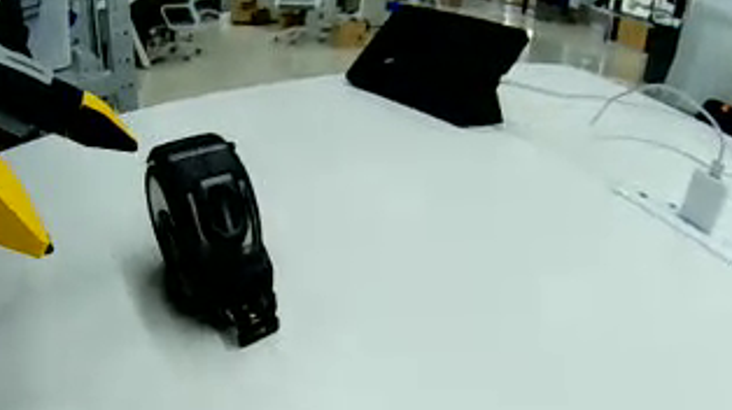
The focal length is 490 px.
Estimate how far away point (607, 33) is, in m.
4.310
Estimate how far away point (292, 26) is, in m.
4.348
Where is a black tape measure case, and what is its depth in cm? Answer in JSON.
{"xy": [203, 203], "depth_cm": 22.6}
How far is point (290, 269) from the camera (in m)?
0.299
